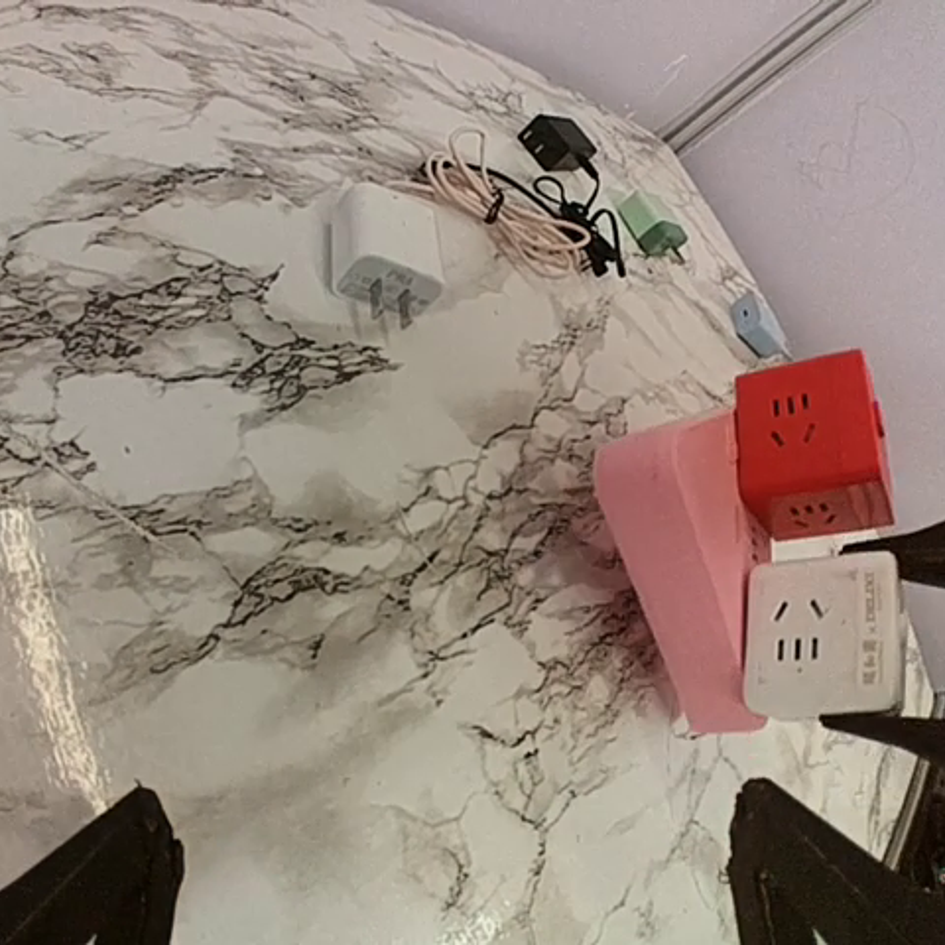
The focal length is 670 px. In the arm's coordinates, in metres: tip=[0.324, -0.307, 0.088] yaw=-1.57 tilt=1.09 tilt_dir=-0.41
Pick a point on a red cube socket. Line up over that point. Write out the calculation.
Red cube socket: at (816, 481)
Where the gripper would land: (257, 826)
Offset right in the picture ≈ 0.162 m
Offset up in the picture ≈ 0.110 m
Picture right, in the arm's axes = (cos(yaw), sin(yaw)) = (cos(-1.57), sin(-1.57)) = (0.001, -1.000)
Picture up, in the arm's axes = (-sin(yaw), cos(yaw)) = (1.000, 0.001)
Move = offset right × picture right + offset up × picture up = 0.162 × (0.001, -1.000) + 0.110 × (1.000, 0.001) = (0.110, -0.162) m
Goal = tip + move = (0.324, -0.307) + (0.110, -0.162) = (0.434, -0.469) m
Distance to move = √(0.110² + (-0.162)²) = 0.196 m
Lined up before the move (within 0.02 m)? 0.196 ≥ 0.02, so no
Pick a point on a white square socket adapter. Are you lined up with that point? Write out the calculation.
White square socket adapter: at (823, 648)
Where the gripper would land: (257, 826)
Offset right in the picture ≈ 0.159 m
Offset up in the picture ≈ 0.048 m
Picture right, in the arm's axes = (cos(yaw), sin(yaw)) = (cos(-1.57), sin(-1.57)) = (0.001, -1.000)
Picture up, in the arm's axes = (-sin(yaw), cos(yaw)) = (1.000, 0.001)
Move = offset right × picture right + offset up × picture up = 0.159 × (0.001, -1.000) + 0.048 × (1.000, 0.001) = (0.048, -0.159) m
Goal = tip + move = (0.324, -0.307) + (0.048, -0.159) = (0.372, -0.466) m
Distance to move = √(0.048² + (-0.159)²) = 0.166 m
Lined up (within 0.02 m)? 0.166 ≥ 0.02, so no
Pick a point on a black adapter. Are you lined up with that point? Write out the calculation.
Black adapter: at (554, 138)
Where the gripper would land: (257, 826)
Offset right in the picture ≈ 0.137 m
Offset up in the picture ≈ 0.402 m
Picture right, in the arm's axes = (cos(yaw), sin(yaw)) = (cos(-1.57), sin(-1.57)) = (0.001, -1.000)
Picture up, in the arm's axes = (-sin(yaw), cos(yaw)) = (1.000, 0.001)
Move = offset right × picture right + offset up × picture up = 0.137 × (0.001, -1.000) + 0.402 × (1.000, 0.001) = (0.402, -0.137) m
Goal = tip + move = (0.324, -0.307) + (0.402, -0.137) = (0.726, -0.444) m
Distance to move = √(0.402² + (-0.137)²) = 0.425 m
Lined up (within 0.02 m)? 0.425 ≥ 0.02, so no
